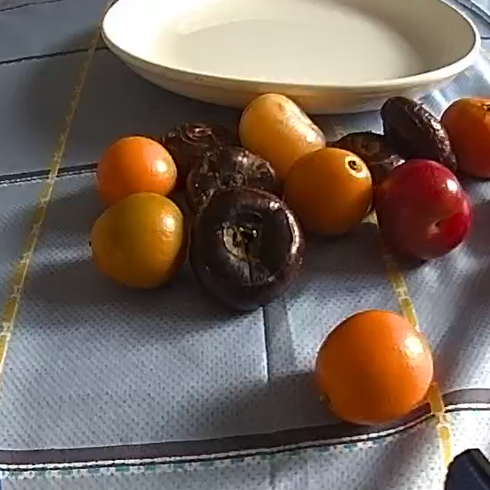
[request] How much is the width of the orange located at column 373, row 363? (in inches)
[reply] 1.4 inches
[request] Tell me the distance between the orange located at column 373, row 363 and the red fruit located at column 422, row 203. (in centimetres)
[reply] 8.1 centimetres
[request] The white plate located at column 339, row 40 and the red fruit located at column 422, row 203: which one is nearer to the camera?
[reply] the red fruit
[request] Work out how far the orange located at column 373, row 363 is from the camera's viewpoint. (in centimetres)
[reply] 15.5 centimetres
